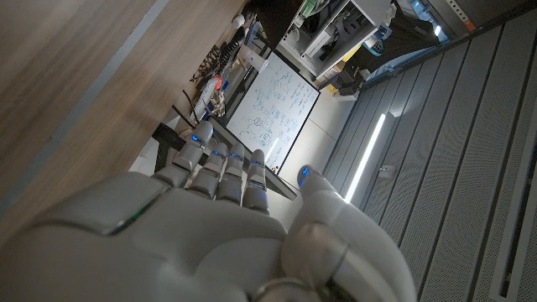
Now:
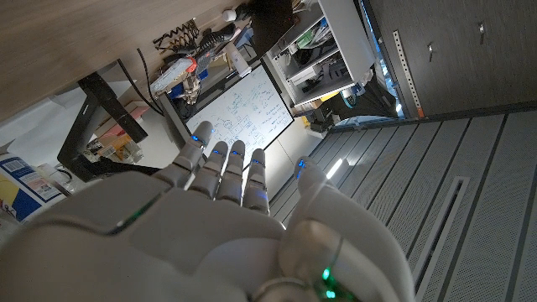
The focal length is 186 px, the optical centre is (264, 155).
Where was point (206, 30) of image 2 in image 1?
[223, 44]
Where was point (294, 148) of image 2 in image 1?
[328, 120]
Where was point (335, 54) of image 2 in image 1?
[346, 7]
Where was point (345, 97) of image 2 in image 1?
[370, 47]
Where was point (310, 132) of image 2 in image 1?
[340, 98]
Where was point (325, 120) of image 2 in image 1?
[353, 80]
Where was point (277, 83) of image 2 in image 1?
[292, 63]
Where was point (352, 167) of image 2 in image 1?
[399, 117]
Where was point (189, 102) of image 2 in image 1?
[219, 115]
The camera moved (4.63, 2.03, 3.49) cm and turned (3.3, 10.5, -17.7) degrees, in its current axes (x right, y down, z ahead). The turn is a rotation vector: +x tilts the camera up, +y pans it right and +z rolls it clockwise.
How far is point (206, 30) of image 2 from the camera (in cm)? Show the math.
Same point in image 1: (223, 44)
Lens distortion: small, but non-square pixels can throw off triangulation
Depth by eye ≈ 74.3 cm
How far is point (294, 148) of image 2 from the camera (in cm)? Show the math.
Same point in image 1: (328, 120)
Lens distortion: small
With the camera's turn undone = (328, 120) rotated by (-3.3, -10.5, 17.7) degrees = (297, 147)
Disparity in x = 297 − 294 = 3 px, too small to triangulate
Depth by eye ≈ 278.2 cm
